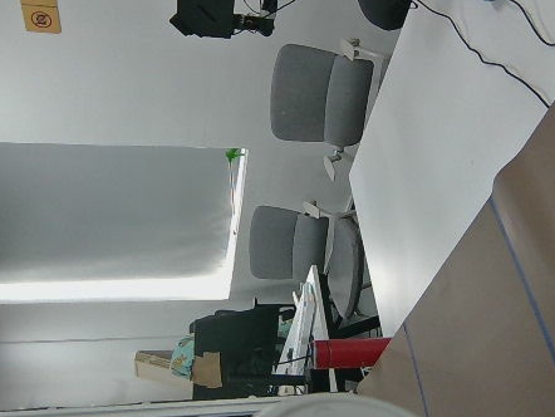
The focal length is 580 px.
- Give me the depth of point (330, 72). [m]
= 2.47
- So which is further, point (69, 47) or point (128, 411)?
= point (69, 47)
- How far away from the viewer does point (446, 339) sit (m)?
= 0.95
- From the camera, how far is point (463, 263) (m)?
= 0.89
- Looking at this photo, what's the depth of point (308, 236) (m)?
= 3.12
- How far away does point (402, 215) sit from the point where this was shot (m)?
= 1.40
